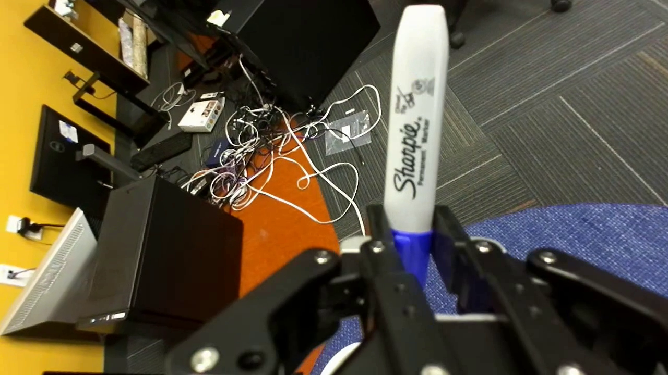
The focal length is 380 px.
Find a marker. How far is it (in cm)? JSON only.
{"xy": [417, 120], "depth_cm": 14.6}
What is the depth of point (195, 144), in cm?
179.3
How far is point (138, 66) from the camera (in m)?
2.214
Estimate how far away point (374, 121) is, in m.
1.408
